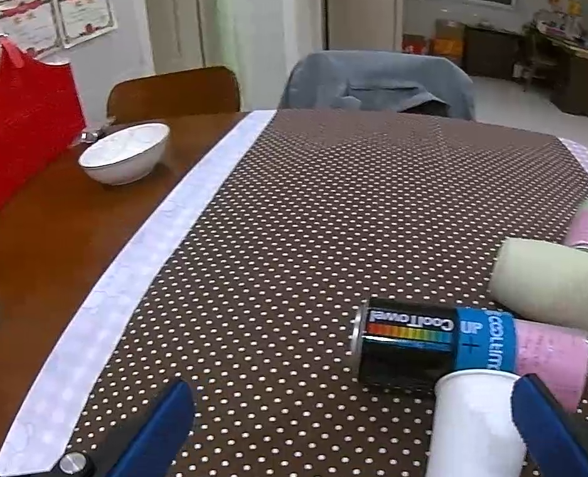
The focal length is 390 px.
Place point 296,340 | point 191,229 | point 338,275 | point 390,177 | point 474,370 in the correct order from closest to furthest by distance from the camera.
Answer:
point 474,370 → point 296,340 → point 338,275 → point 191,229 → point 390,177

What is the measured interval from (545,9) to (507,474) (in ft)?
17.491

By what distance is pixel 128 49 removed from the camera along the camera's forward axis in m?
1.327

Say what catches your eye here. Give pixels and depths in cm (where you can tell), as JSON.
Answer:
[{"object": "worktop", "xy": [33, 303], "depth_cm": 40.1}, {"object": "white paper cup", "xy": [472, 447], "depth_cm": 17.6}, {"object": "pale green cup", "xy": [551, 281], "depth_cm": 26.9}, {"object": "white bowl", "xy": [123, 153]}, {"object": "red bag", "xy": [9, 128]}]

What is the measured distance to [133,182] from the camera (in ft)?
2.040

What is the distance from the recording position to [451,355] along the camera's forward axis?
0.232 m

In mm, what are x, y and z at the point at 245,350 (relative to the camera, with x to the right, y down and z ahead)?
(-43, 96, 322)

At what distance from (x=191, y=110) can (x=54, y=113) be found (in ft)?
1.250

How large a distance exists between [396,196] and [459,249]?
0.418ft

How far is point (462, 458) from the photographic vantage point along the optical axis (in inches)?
6.87

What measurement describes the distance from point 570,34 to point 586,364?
485.1 cm

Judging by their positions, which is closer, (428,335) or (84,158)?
(428,335)

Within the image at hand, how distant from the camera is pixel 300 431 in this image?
0.842 feet

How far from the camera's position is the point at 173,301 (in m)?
0.379

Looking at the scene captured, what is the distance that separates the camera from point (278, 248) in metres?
0.432

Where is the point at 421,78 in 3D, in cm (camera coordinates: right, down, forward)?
(32.8, -44.1, 94.3)

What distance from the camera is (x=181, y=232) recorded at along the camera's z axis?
479mm

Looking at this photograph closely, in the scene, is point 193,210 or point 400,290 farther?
point 193,210
